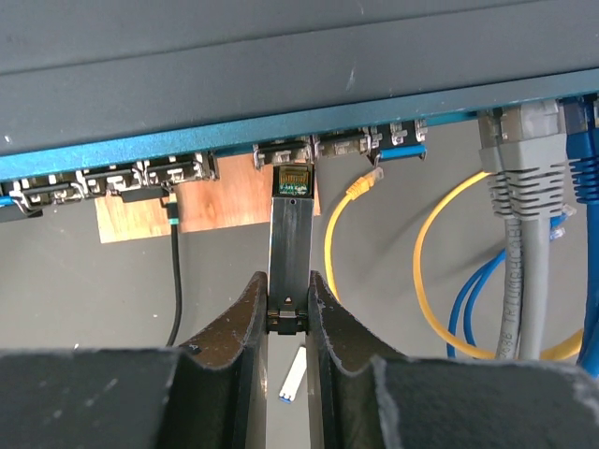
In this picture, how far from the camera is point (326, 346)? About 7.5cm
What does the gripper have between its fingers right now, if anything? A slim metal plug-in module
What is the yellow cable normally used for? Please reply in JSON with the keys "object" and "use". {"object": "yellow cable", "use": "connecting network devices so they can exchange data"}
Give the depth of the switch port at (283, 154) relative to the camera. About 8.8cm
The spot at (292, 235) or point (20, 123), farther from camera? The spot at (292, 235)
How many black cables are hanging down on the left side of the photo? There is one black cable hanging down on the left.
